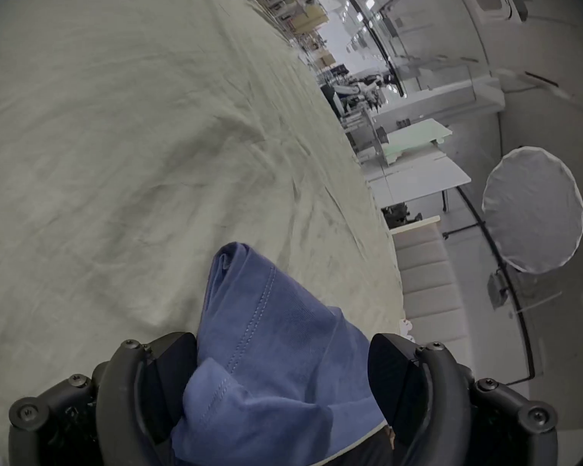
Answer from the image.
Out of pixel (366, 217) and pixel (172, 186), which is closer in?
Options: pixel (366, 217) | pixel (172, 186)
Answer: pixel (172, 186)
please estimate depth for pixel (434, 175)
Options: 455.0 cm | 280.0 cm | 739.5 cm | 172.3 cm
Answer: 280.0 cm
I'd like to know the distance between pixel (366, 217) and pixel (434, 175).
Options: 186.8 cm | 117.6 cm | 296.9 cm
Answer: 296.9 cm
How far does pixel (155, 314) lie from the point of view of this shot?
Options: 30.6 cm | 20.1 cm | 8.7 cm | 13.2 cm
Answer: 8.7 cm
Quick sanity check: pixel (252, 169) more than 8 cm out from the camera?
Options: Yes | No
Answer: Yes
